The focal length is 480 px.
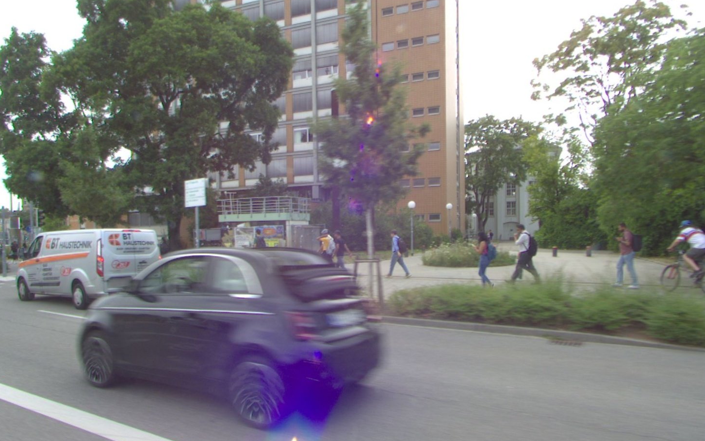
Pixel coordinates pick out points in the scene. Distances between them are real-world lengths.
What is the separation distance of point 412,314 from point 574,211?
3307 cm

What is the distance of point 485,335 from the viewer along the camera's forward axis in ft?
27.2

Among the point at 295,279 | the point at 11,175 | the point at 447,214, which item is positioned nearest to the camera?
the point at 295,279

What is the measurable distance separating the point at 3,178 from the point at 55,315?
967 inches

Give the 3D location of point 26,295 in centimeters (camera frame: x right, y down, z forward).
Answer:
(-930, 205, 1314)

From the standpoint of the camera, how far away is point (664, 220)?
21.8 metres

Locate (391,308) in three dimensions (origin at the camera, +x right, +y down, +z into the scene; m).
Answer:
(0.38, 0.82, 4.61)

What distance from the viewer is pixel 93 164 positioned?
688 inches

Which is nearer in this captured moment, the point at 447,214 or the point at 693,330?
the point at 693,330

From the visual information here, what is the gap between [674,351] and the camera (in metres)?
7.05

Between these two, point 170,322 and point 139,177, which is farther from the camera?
point 139,177

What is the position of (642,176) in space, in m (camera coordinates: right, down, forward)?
(8.09, -1.18, 13.77)

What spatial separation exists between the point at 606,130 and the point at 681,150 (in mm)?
1989

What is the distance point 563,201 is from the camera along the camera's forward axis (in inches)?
1631

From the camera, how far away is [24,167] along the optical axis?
29389 mm

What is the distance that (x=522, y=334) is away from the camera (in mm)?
8195

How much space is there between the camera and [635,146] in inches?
612

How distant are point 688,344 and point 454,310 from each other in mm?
3636

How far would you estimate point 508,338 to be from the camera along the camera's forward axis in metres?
8.01

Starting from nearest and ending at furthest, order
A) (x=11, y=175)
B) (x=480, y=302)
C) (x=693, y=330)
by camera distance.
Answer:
(x=693, y=330) < (x=480, y=302) < (x=11, y=175)

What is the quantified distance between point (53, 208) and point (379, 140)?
34.2m

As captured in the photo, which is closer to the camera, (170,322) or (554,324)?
(170,322)

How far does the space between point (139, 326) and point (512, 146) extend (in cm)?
7197
